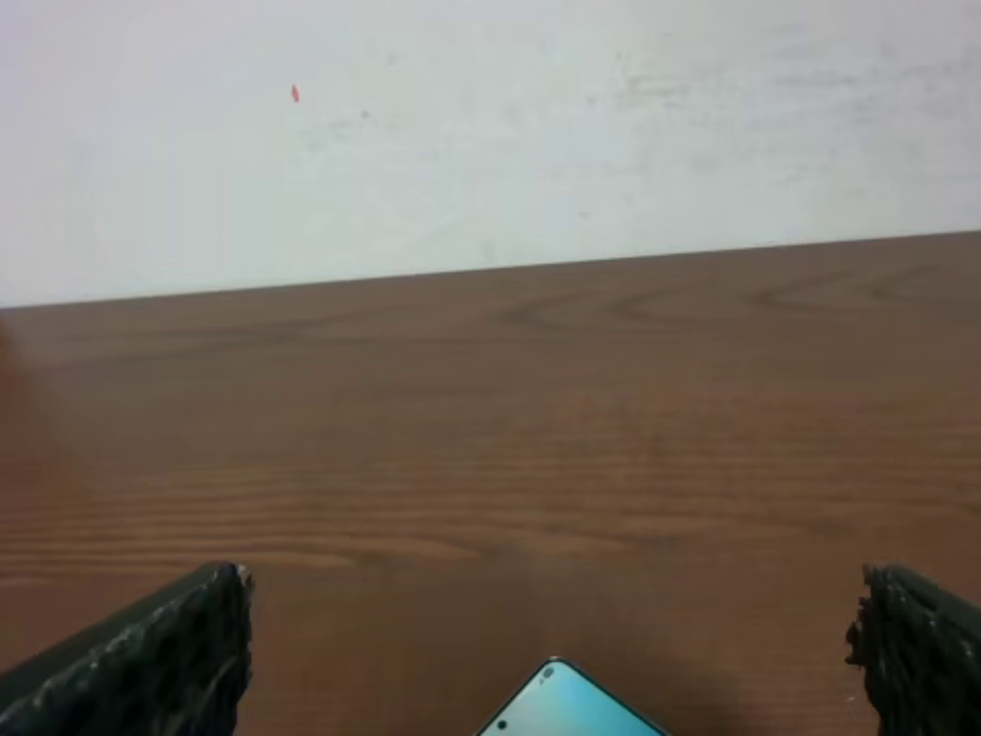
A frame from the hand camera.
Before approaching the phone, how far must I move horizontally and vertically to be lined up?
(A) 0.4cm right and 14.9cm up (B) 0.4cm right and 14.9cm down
(B)
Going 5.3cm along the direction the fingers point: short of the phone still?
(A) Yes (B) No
(A)
